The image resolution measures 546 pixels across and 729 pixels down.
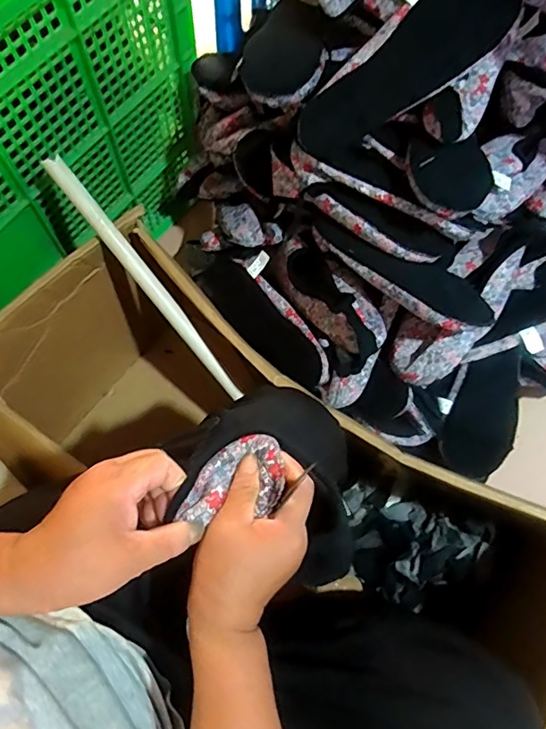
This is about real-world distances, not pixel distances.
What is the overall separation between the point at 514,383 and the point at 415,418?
163 millimetres

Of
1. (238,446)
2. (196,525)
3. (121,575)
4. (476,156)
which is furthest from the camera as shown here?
(476,156)

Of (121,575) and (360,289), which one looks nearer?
(121,575)

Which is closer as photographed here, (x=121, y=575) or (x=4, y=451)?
(x=121, y=575)

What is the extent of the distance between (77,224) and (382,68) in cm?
49.8

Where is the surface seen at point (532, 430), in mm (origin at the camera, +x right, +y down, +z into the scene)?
(461, 120, 927)

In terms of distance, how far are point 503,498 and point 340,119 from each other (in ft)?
1.54

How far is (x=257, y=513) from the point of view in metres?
0.35

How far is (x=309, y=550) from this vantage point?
375 millimetres

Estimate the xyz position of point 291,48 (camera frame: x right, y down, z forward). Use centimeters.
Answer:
(2.2, -38.4, 64.1)

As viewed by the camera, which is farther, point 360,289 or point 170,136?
point 170,136

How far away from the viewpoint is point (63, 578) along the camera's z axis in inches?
11.52

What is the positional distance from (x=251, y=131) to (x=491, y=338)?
45.1 cm

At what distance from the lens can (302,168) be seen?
65.4cm

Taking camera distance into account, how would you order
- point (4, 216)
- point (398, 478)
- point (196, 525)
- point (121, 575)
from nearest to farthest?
point (121, 575) → point (196, 525) → point (4, 216) → point (398, 478)

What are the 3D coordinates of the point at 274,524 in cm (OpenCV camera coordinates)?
(0.1, 11.0, 34.3)

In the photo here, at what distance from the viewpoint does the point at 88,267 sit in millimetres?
685

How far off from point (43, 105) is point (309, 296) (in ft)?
1.34

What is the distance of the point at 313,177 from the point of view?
0.65m

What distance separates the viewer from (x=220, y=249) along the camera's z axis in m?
0.83

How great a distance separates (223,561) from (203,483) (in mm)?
56

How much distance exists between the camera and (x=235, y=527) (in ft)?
1.12

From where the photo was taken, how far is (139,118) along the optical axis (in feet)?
2.56
